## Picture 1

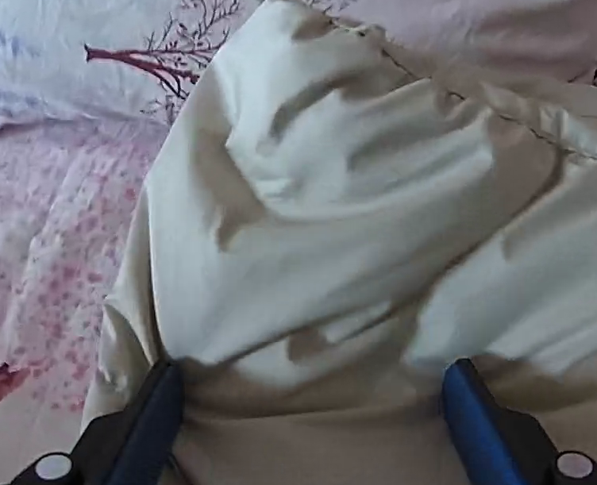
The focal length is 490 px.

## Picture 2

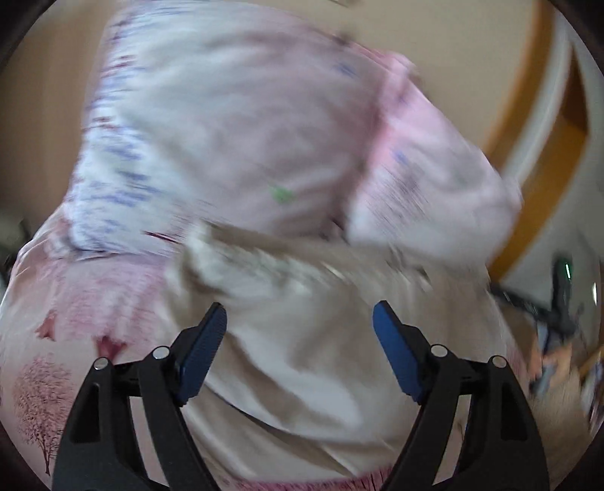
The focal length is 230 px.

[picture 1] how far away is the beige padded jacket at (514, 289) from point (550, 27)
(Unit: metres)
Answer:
Around 0.160 metres, point to point.
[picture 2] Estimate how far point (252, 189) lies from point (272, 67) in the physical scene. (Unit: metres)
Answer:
0.164 metres or so.
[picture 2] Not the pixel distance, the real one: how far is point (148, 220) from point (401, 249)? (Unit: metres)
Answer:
Straight line: 0.433 metres.
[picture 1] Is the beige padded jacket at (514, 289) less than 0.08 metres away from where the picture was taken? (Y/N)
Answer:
N
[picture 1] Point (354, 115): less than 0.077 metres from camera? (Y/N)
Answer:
N
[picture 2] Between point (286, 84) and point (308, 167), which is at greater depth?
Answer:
I'd go with point (308, 167).
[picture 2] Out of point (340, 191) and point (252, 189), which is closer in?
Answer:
Point (252, 189), by the look of it.
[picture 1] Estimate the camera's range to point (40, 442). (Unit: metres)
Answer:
Depth: 0.156 metres.
